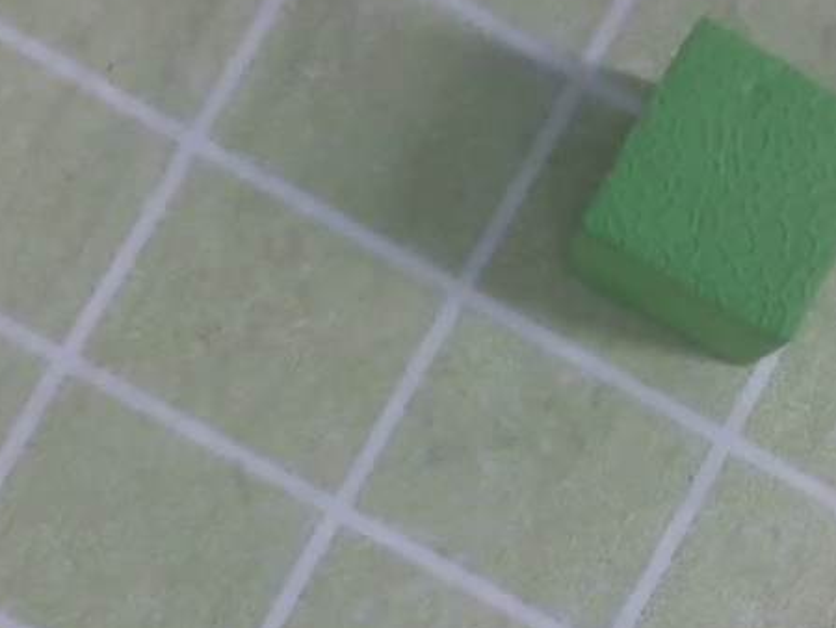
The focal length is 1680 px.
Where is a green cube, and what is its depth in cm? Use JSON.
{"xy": [755, 158], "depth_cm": 23.6}
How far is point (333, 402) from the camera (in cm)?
26.6
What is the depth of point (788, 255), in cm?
23.5
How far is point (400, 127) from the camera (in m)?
0.270
